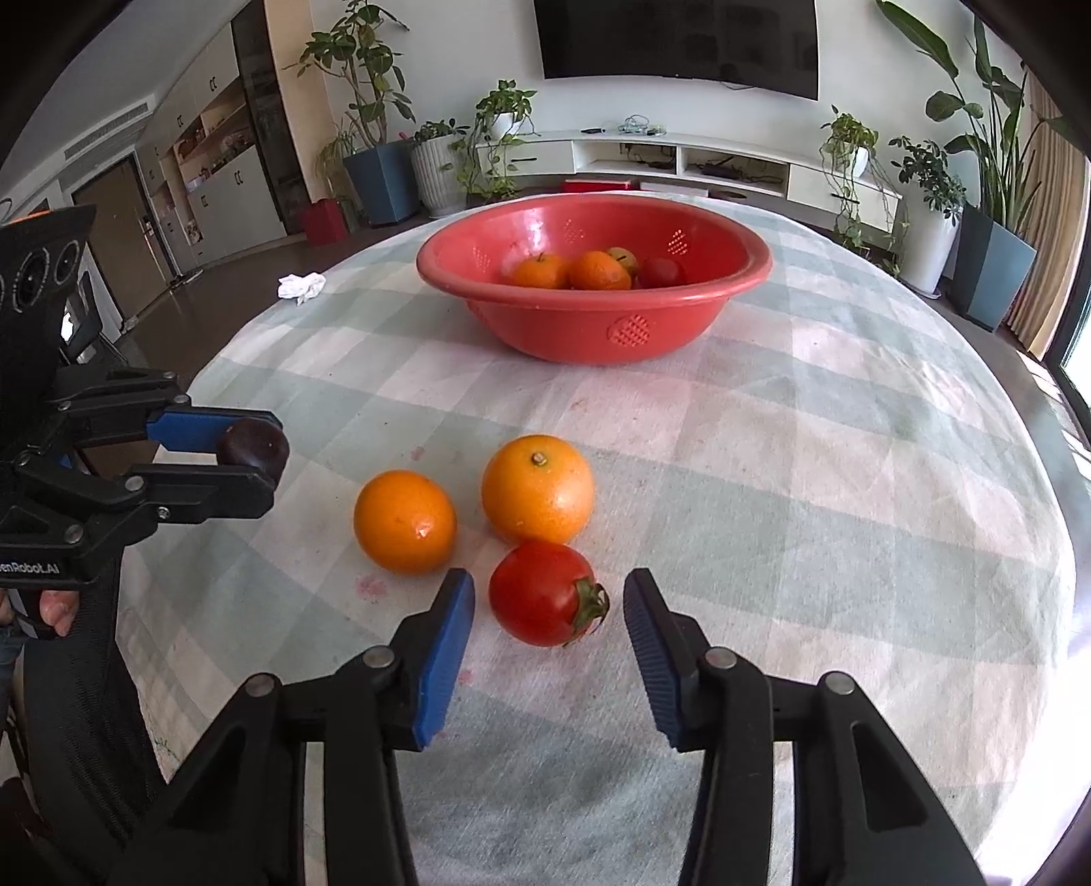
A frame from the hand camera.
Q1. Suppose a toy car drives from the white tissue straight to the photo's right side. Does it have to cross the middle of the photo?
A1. yes

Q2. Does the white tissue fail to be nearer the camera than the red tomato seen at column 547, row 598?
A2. yes

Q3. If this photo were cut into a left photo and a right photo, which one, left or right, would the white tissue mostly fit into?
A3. left

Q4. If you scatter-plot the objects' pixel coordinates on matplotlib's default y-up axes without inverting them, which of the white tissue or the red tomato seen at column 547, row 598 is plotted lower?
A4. the white tissue

